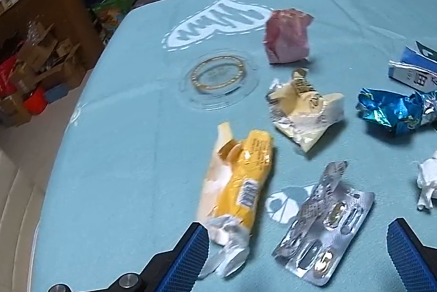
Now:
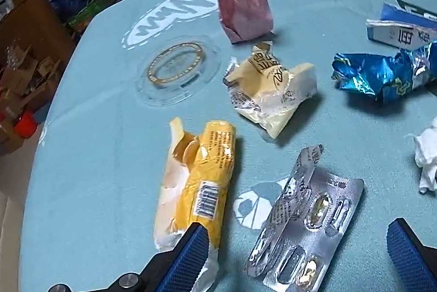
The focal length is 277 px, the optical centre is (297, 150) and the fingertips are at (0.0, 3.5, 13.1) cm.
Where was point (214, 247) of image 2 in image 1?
[248, 234]
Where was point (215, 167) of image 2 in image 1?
[256, 168]
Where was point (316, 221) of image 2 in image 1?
[333, 222]
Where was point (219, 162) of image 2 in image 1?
[259, 165]
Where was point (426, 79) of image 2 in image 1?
[433, 118]
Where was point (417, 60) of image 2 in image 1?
[428, 102]
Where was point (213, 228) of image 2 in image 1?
[250, 218]
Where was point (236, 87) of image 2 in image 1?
[276, 105]
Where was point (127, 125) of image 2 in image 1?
[169, 121]
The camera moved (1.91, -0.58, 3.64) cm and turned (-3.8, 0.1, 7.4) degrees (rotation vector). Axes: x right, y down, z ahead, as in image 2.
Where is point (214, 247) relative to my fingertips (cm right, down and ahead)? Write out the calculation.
Match in image 1: (248, 234)
Lens distortion: too large to triangulate
Estimated depth ≈ 13.3 cm
Right of the camera ≈ -4.4 cm
Down from the camera ≈ 5.1 cm
From the fingertips = (right, down, depth) − fingertips = (-4.4, 5.1, 13.3) − (0.0, 3.5, 13.1) = (-4.4, 1.6, 0.2) cm
Would the fingertips close on that exact spot? maybe
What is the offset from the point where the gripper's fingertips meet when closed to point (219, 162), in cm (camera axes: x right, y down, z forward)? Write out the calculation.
Match in image 1: (259, 165)
Lens distortion: small
With the camera's turn undone = (259, 165) rotated by (3.8, -0.1, -7.4) degrees = (260, 151)
Shift in x = 260 − 219 = 41 px
Pixels from centre = 260 − 297 = -37 px
Depth = (focal length × move right − pixels from centre × move ahead) ÷ shift = (277 × 1.91 − (-37) × 3.64) ÷ 41 = (529.07 − (-134.68)) ÷ 41 = 663.75 ÷ 41 = 16.2 cm
Right of the camera = (x − centre x) × depth ÷ focal length = (219 − 297) × 16.2 ÷ 277 = -4.6 cm
Down from the camera = (y − centre y) × depth ÷ focal length = (162 − 150) × 16.2 ÷ 277 = 0.7 cm
From the fingertips = (right, down, depth) − fingertips = (-4.6, 0.7, 16.2) − (0.0, 3.5, 13.1) = (-4.6, -2.8, 3.1) cm
Would the fingertips close on that exact spot? no
